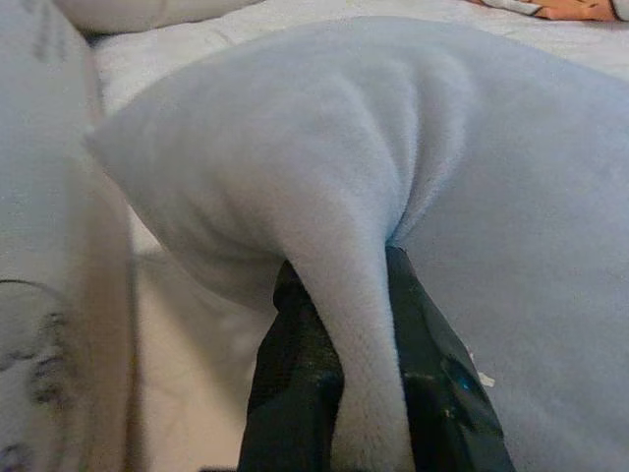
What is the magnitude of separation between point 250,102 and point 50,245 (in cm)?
15.0

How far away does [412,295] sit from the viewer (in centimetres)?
6.5

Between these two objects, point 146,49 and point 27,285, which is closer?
point 27,285

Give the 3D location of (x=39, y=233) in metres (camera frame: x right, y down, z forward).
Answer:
(-0.135, -0.001, 0.195)

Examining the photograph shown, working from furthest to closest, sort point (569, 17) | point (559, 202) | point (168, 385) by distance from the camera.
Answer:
point (569, 17) → point (168, 385) → point (559, 202)

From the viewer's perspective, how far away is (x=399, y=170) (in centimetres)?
9.1

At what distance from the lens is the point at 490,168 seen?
0.11 metres

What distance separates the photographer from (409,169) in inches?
3.80

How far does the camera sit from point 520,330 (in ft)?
0.30

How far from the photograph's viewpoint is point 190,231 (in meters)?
0.13

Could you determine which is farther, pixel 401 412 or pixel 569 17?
pixel 569 17

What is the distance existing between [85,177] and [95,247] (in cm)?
6.9

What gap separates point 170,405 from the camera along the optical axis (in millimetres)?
219

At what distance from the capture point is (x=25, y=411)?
13.3 cm

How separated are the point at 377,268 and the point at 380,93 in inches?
2.39

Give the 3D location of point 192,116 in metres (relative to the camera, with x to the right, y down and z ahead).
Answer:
(-0.040, -0.039, 0.130)

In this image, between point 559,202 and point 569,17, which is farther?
point 569,17

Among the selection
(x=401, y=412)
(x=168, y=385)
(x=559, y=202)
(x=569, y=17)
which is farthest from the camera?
(x=569, y=17)

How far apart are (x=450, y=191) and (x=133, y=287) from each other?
0.23 metres

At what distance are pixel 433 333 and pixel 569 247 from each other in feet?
0.20

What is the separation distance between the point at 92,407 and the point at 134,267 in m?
0.13

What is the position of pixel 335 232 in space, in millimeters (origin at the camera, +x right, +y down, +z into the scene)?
(3, 0, 66)

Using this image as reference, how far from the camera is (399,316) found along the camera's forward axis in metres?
0.06
